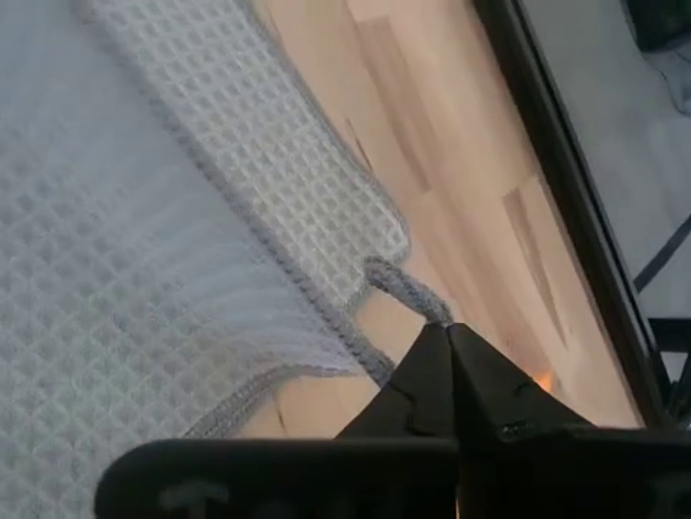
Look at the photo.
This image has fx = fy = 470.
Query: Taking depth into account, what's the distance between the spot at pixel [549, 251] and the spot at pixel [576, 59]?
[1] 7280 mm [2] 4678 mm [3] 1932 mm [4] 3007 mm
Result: 3
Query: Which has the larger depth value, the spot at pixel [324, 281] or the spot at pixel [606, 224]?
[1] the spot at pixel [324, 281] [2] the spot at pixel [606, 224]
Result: 2
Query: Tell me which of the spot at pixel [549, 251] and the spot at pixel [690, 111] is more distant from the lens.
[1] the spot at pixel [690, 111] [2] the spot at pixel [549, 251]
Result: 1
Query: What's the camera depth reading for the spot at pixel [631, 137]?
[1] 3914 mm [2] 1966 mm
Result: 2
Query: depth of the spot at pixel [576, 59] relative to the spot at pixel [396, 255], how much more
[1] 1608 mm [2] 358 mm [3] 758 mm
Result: 1
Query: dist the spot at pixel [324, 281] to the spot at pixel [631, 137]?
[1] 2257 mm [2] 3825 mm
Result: 1
